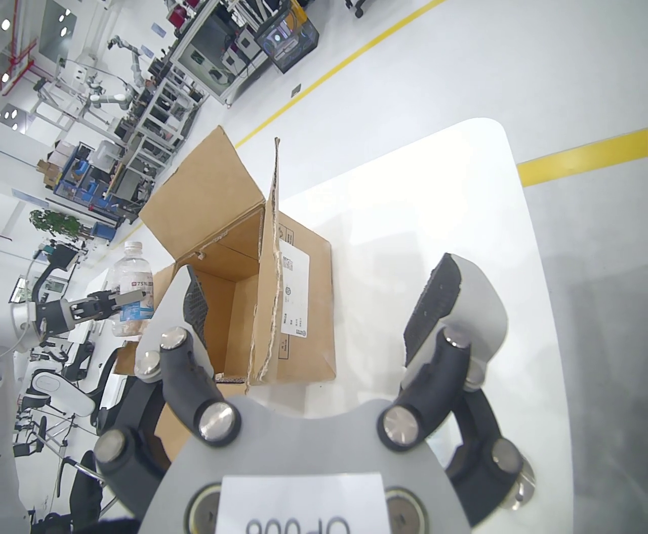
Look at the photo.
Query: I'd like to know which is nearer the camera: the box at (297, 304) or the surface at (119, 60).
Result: box at (297, 304)
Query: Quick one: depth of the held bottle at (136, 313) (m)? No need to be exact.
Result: 0.4
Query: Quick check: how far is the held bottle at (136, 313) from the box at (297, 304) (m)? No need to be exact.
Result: 0.3
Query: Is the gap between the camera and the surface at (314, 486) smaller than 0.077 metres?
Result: yes
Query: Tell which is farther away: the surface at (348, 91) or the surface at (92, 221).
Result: surface at (92, 221)
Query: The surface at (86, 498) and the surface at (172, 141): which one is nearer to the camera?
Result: surface at (86, 498)
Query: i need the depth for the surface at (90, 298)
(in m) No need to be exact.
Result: 0.4
